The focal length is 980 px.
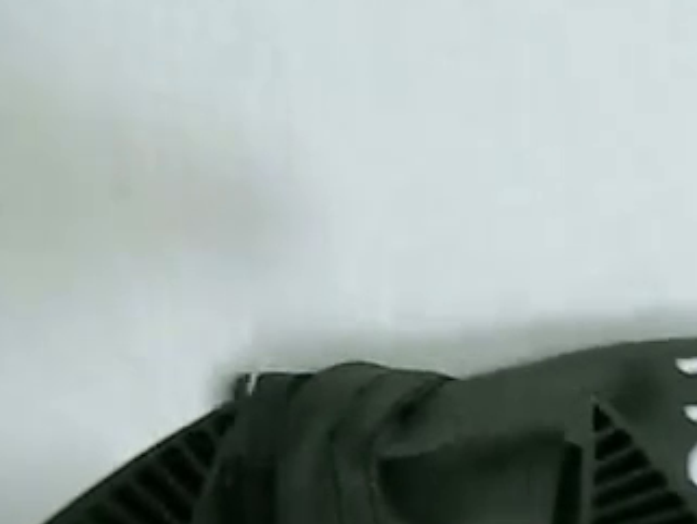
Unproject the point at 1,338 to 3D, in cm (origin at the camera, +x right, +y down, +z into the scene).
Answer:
(-6.7, 1.5, 18.8)

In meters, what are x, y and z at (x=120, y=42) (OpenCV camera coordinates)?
(-0.041, -0.039, 0.177)

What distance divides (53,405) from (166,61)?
0.070 metres

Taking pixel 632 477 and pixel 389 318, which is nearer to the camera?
pixel 632 477

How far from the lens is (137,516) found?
0.108m

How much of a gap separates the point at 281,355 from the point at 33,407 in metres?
0.050

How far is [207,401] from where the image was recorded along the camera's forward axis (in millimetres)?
188

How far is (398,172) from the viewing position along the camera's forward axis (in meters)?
0.178

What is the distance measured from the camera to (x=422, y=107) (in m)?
0.176

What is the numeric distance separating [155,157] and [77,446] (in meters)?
0.060

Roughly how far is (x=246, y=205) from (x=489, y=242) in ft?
0.148

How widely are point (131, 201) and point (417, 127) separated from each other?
5.5 centimetres

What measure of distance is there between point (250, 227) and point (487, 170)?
4.4 centimetres

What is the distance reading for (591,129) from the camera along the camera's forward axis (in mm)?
175

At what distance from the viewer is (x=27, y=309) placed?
187 mm

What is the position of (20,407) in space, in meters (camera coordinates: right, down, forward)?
(-0.065, 0.029, 0.191)

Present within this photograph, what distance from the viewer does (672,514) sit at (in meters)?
0.103

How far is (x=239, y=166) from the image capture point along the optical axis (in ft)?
0.590

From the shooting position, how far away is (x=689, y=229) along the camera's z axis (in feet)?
0.582
